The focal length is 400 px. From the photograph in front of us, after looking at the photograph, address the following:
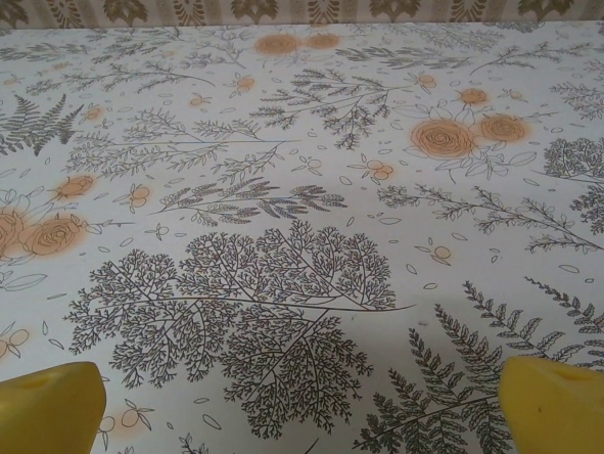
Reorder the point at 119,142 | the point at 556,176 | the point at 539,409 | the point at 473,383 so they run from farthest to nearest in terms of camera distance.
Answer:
the point at 119,142
the point at 556,176
the point at 473,383
the point at 539,409

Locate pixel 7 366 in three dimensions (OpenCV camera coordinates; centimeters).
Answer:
(-13.1, 6.2, 17.3)

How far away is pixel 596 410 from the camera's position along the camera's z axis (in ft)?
0.218

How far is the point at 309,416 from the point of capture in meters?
0.155

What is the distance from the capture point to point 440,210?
0.220 m

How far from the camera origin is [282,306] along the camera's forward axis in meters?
0.187

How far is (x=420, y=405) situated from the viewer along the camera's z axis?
156mm

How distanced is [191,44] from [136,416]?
32.1 centimetres

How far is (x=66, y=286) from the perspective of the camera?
199mm

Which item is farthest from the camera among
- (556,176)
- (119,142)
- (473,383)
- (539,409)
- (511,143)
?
(119,142)

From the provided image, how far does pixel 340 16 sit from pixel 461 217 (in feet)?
0.951

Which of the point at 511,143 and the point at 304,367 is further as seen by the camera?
the point at 511,143

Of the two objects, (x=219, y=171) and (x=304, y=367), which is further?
(x=219, y=171)

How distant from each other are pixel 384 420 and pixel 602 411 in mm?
99

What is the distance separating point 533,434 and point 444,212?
0.485ft

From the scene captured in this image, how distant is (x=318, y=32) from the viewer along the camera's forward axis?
36.6 centimetres

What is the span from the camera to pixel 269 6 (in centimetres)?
40.8

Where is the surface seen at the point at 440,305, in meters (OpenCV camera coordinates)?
(0.063, 0.036, 0.183)

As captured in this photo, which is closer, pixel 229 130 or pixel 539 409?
pixel 539 409

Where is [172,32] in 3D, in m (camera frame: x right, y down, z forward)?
(-0.126, -0.189, 0.383)

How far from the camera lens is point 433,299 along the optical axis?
185 millimetres

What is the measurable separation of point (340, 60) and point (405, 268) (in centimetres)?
20.8

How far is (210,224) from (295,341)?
0.084 metres
